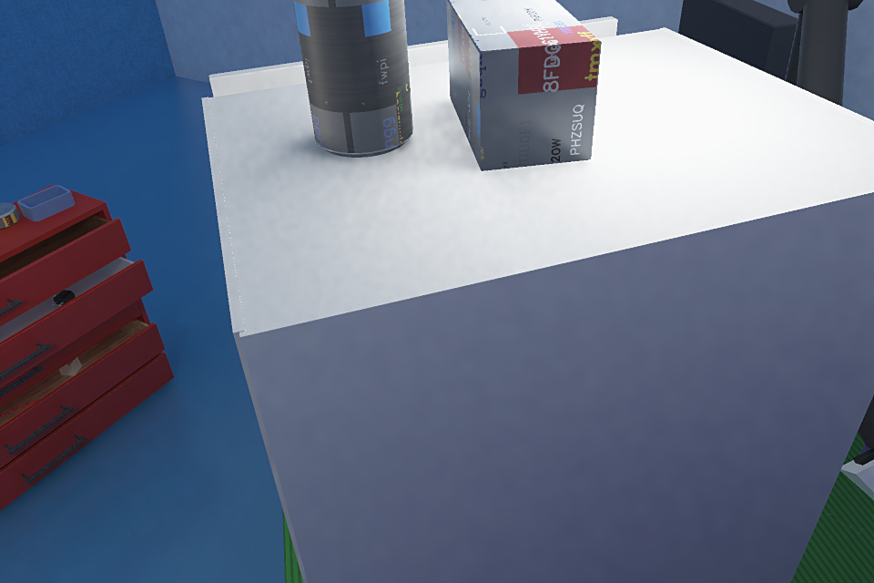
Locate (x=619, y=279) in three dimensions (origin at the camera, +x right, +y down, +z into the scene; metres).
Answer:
(0.094, -0.006, 0.358)

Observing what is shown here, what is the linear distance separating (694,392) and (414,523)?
18.9 centimetres

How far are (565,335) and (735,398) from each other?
0.155m

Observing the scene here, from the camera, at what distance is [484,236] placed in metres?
0.364

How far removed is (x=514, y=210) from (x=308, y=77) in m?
0.158

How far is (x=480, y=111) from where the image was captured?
1.318 ft

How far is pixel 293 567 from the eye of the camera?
0.827m

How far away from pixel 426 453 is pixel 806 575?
62.8 cm

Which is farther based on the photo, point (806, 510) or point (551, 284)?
point (806, 510)

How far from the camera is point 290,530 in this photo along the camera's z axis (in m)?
0.392

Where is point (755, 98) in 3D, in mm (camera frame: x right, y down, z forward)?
(227, -137, 497)

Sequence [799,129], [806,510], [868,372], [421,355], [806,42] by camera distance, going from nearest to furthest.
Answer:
1. [421,355]
2. [799,129]
3. [868,372]
4. [806,510]
5. [806,42]

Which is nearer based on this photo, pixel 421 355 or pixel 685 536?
pixel 421 355

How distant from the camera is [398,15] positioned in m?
0.412

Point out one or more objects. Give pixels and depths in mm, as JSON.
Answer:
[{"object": "box", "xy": [523, 81], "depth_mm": 395}]

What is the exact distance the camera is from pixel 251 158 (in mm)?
455

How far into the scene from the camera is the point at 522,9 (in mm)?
448

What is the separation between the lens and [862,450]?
89.1 centimetres
